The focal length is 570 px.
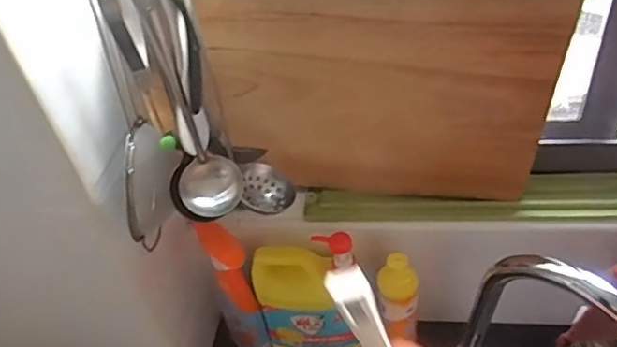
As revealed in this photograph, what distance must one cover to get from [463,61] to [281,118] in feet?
0.758

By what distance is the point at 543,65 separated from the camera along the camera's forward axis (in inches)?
22.61

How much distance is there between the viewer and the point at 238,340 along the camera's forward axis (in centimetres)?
88.9

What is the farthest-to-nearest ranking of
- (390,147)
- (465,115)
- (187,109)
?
(390,147)
(465,115)
(187,109)

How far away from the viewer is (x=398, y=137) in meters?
0.713

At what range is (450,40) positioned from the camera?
1.889 feet

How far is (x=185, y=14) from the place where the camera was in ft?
1.598

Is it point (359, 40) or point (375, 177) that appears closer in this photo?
point (359, 40)

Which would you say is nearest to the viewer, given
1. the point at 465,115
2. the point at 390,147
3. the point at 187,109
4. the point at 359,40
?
the point at 187,109

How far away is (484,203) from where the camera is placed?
751 millimetres

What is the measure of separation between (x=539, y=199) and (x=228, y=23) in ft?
1.549

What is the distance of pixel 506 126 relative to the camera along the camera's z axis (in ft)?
2.173

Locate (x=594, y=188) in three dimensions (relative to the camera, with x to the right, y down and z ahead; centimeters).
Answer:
(39.0, 2.1, 76.0)

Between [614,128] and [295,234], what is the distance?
0.459 metres

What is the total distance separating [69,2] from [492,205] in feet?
1.807

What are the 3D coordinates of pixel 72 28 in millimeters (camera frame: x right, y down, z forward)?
(-220, -135, 542)

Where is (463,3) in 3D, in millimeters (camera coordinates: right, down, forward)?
(147, -160, 538)

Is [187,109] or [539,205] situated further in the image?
[539,205]

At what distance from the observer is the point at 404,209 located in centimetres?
77.9

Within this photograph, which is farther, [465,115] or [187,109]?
[465,115]

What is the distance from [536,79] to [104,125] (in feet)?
1.481

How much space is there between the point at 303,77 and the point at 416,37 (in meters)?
0.137

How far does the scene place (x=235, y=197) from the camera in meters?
0.562
